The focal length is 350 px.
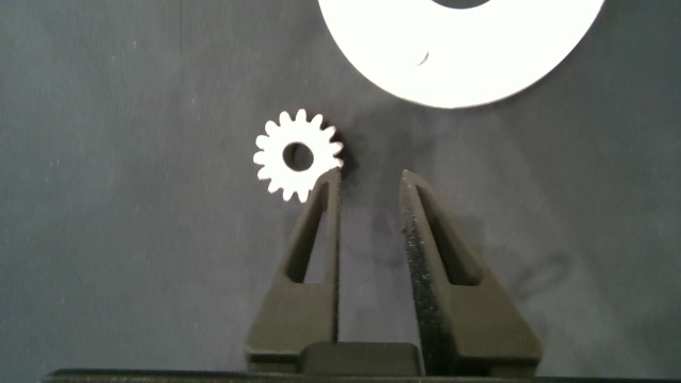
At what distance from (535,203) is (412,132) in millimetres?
78

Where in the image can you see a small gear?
[298, 156]

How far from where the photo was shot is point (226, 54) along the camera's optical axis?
18.0cm

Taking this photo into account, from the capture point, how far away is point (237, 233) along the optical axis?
19.6 cm

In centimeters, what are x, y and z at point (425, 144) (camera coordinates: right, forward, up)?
(4.5, 18.4, 2.5)

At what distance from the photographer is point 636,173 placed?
0.181 meters

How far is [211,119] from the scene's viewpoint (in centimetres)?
18.6

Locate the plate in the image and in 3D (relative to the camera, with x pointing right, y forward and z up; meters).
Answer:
[459, 73], at (0.059, 0.171, 0.058)

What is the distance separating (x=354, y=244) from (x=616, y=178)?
144 mm

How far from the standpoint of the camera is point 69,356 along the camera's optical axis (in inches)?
8.45

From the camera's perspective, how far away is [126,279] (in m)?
0.204

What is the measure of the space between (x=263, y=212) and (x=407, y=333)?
4.32 inches

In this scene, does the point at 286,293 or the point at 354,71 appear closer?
the point at 286,293

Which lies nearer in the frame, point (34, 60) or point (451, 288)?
point (451, 288)

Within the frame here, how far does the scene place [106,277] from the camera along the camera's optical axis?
204mm

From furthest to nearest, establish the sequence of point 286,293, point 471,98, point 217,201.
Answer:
point 217,201, point 471,98, point 286,293

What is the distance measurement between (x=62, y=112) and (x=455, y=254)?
0.715 ft

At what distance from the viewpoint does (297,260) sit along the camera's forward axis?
0.085 meters

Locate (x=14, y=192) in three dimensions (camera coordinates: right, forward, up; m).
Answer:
(-0.189, 0.198, -0.001)
